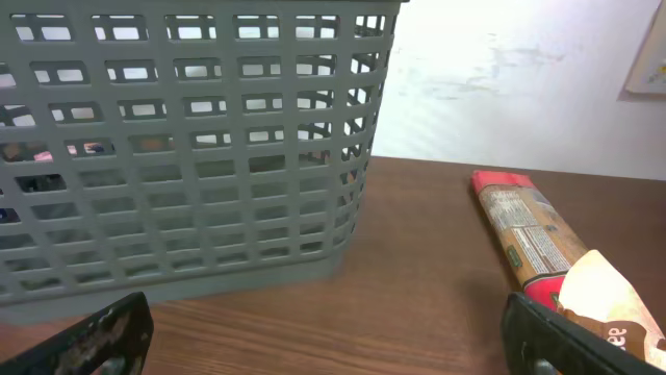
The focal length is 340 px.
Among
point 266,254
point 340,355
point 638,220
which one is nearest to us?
point 340,355

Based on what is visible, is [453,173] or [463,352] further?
[453,173]

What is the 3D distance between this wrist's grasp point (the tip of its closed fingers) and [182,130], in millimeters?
167

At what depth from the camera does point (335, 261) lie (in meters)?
0.343

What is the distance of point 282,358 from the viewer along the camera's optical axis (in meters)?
0.268

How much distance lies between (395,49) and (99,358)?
558 mm

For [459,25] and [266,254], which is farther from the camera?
[459,25]

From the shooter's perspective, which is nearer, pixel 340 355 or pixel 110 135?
pixel 110 135

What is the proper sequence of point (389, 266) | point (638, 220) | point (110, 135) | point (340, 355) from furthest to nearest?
point (638, 220)
point (389, 266)
point (340, 355)
point (110, 135)

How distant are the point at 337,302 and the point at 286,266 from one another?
59 millimetres

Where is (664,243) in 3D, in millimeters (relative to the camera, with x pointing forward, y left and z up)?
(410, -409, -70)

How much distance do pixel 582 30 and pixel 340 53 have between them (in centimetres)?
47.8

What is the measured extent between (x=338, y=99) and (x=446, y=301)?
0.222 meters

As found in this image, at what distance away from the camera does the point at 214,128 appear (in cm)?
21.9

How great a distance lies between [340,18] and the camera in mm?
193

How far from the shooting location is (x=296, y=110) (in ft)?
0.728

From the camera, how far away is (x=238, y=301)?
0.318m

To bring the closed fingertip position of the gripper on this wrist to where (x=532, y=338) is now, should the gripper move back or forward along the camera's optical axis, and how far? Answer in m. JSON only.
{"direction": "back", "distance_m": 0.020}

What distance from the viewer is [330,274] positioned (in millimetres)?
348

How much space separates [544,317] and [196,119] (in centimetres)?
20.4

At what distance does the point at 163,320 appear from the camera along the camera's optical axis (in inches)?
11.71

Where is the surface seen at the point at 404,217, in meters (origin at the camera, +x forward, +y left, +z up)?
(0.449, -0.099, -0.041)

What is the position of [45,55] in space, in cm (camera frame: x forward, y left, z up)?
(17.2, 14.7, 6.7)

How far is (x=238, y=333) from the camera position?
28.7cm

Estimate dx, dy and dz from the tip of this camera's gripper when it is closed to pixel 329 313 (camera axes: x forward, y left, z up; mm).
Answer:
(213, 0, -81)

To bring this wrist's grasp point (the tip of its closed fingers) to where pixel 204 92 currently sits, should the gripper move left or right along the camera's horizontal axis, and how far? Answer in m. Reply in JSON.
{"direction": "left", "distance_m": 0.075}

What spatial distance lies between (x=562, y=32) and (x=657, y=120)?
0.702 feet
